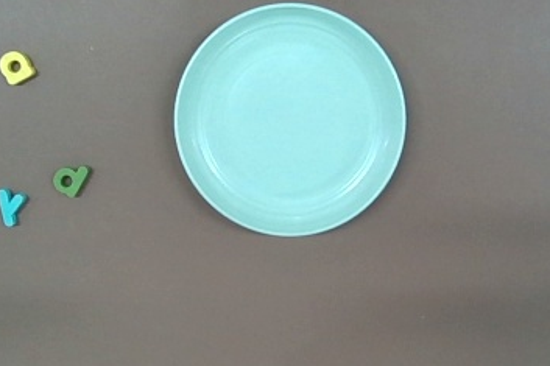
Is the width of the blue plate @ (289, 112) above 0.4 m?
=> No
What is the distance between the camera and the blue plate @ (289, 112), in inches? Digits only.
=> 21.1
